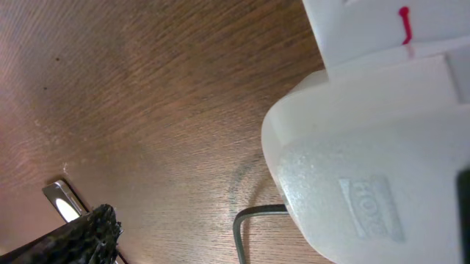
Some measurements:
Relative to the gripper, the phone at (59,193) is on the left.
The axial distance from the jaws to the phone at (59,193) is 6 inches.
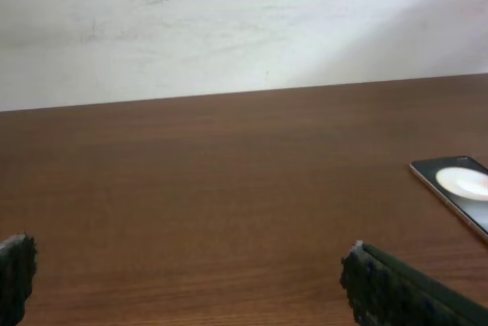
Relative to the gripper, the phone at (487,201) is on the right.
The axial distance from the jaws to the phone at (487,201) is 8 inches.
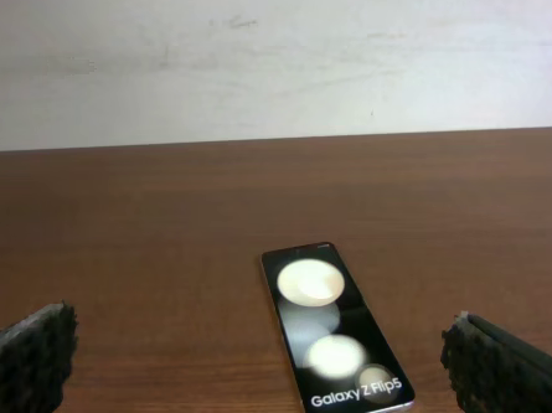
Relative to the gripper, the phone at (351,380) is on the right.
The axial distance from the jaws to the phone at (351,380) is 4 inches.
